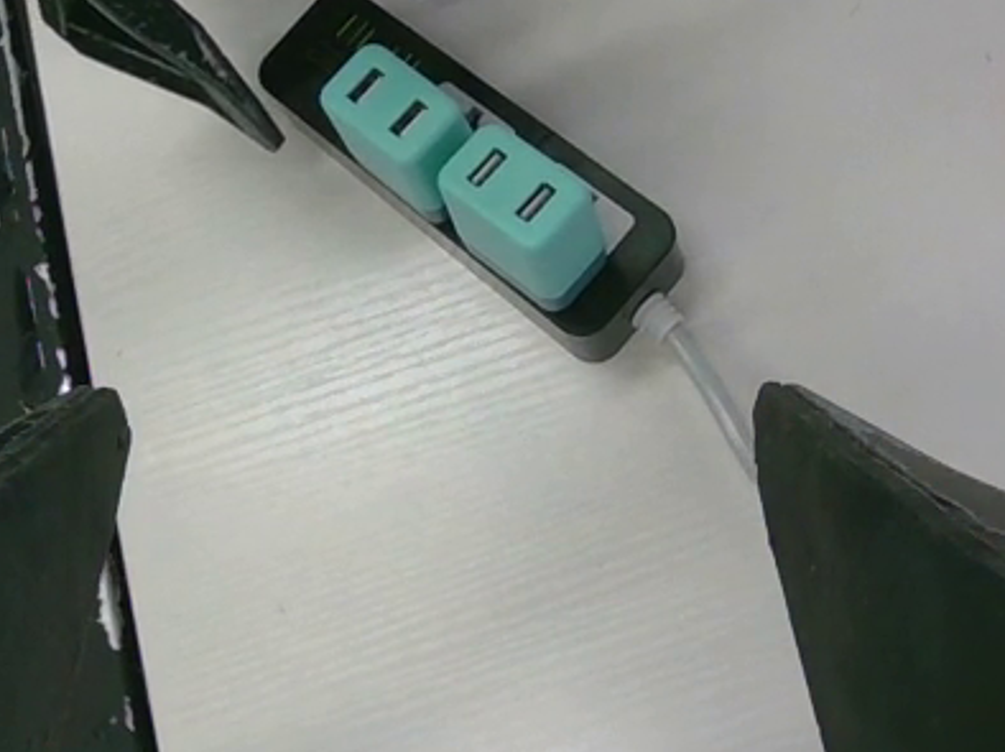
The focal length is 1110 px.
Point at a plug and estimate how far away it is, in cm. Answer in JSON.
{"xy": [399, 123], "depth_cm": 31.5}
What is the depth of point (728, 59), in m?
0.38
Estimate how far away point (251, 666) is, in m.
0.36
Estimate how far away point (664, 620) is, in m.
0.33
